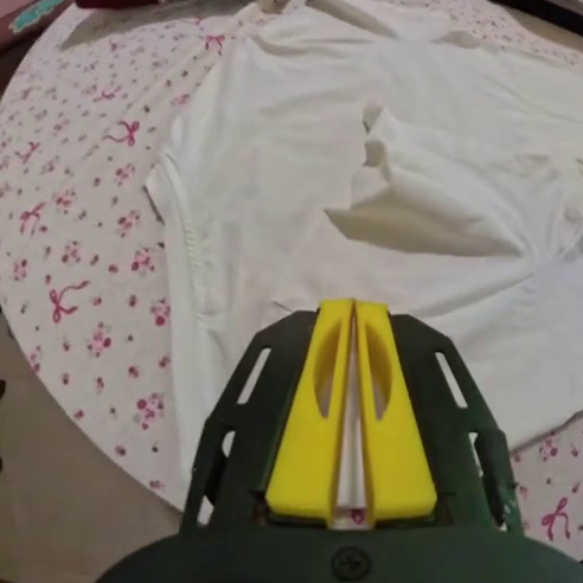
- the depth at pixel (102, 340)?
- ~17.8 centimetres
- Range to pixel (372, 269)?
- ~18.4 centimetres
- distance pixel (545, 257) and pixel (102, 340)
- ~29.0 centimetres
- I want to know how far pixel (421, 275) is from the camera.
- ~18.2 centimetres
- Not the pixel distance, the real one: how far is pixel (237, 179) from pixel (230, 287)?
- ~7.2 centimetres
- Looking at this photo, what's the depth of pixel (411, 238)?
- ~19.2 centimetres
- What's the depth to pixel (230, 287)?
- ~18.2 centimetres
